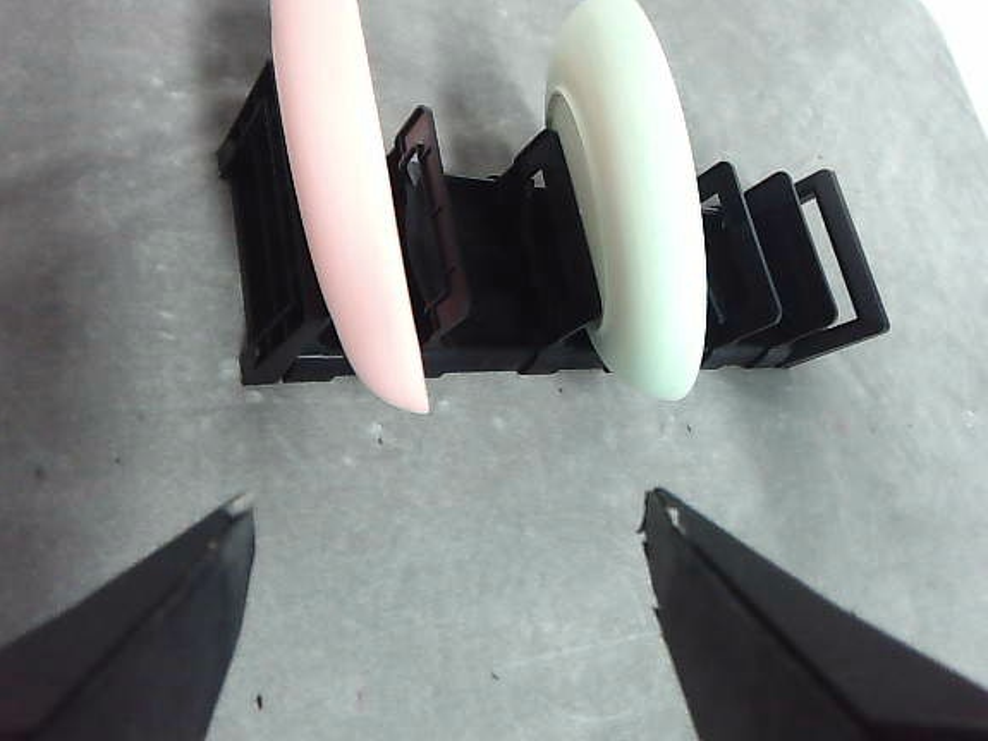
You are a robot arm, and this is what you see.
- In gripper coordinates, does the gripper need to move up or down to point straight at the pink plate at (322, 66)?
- up
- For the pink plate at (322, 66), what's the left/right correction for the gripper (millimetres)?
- left by 38mm
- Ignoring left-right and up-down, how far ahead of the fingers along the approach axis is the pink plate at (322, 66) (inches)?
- about 5.2in
